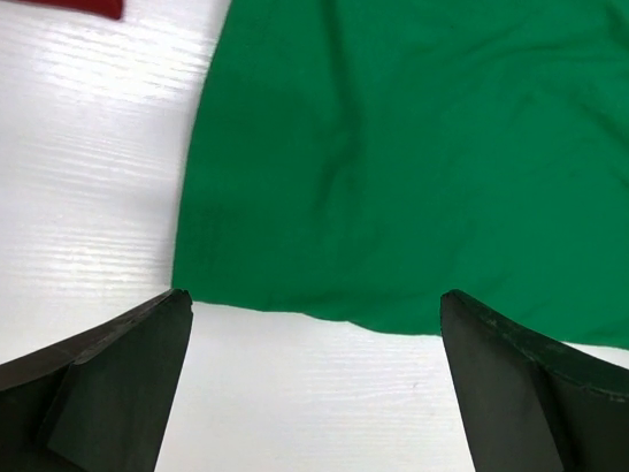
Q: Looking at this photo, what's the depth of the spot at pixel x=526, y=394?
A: Approx. 8.3cm
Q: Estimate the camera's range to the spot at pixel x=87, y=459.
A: Approx. 8.8cm
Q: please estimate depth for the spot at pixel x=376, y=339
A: Approx. 29.0cm
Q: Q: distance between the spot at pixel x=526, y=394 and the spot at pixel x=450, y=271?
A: Approx. 21.0cm
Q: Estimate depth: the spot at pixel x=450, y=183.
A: Approx. 27.1cm
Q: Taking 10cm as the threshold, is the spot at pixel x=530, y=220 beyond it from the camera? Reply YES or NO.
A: YES
